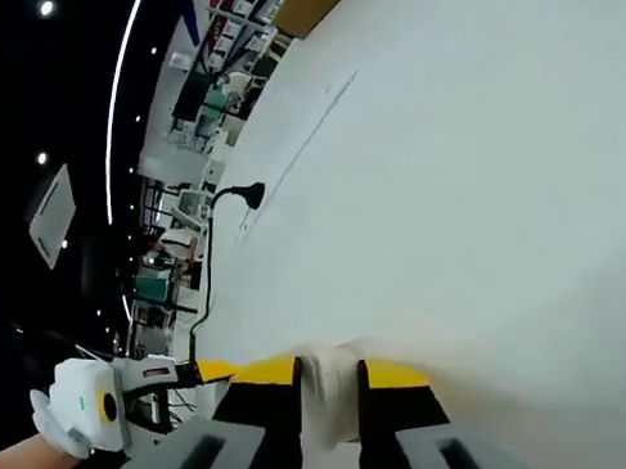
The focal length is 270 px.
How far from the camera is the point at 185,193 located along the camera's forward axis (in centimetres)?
356.0

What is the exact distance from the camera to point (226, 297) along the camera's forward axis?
423mm

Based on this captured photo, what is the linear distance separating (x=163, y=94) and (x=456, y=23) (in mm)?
7113

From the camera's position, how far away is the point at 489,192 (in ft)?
0.30

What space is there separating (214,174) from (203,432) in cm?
391.4

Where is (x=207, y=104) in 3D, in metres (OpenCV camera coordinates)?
(-1.656, -2.021, 3.674)

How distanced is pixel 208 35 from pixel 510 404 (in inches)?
253.70

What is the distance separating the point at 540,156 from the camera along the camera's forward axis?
71mm

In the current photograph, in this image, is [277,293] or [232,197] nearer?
[277,293]

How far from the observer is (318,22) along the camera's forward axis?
44.6cm

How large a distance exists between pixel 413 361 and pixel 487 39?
0.17 meters

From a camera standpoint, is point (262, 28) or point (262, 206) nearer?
point (262, 206)

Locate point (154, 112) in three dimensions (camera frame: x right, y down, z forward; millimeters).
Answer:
(-3905, -2994, 5374)

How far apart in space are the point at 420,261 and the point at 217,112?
14.753 feet

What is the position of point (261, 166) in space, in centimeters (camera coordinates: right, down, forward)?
(-8.4, -11.1, 43.0)

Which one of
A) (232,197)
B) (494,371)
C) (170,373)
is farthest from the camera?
(232,197)

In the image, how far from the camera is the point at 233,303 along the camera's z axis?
377 mm

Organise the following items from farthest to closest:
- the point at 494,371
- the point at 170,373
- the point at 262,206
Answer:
the point at 262,206 → the point at 170,373 → the point at 494,371

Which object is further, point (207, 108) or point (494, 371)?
point (207, 108)

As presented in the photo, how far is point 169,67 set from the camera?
4.87 m

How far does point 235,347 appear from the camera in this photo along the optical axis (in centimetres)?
32.5

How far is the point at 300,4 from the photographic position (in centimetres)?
41.5

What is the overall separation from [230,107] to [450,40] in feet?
15.15
